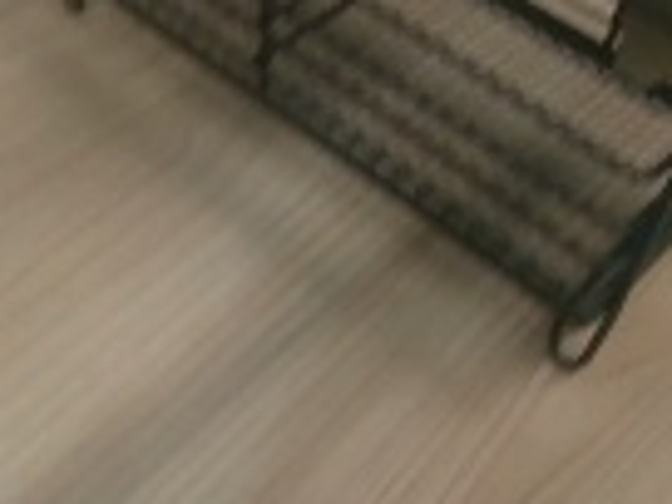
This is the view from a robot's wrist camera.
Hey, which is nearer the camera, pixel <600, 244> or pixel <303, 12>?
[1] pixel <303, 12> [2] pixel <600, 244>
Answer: [2] pixel <600, 244>
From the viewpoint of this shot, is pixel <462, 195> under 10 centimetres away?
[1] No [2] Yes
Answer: [1] No
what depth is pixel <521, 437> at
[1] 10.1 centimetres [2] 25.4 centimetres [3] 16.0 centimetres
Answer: [2] 25.4 centimetres
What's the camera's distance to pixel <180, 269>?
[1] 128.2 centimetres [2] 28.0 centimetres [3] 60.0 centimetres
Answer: [2] 28.0 centimetres
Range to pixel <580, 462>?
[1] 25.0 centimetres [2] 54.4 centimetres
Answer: [1] 25.0 centimetres
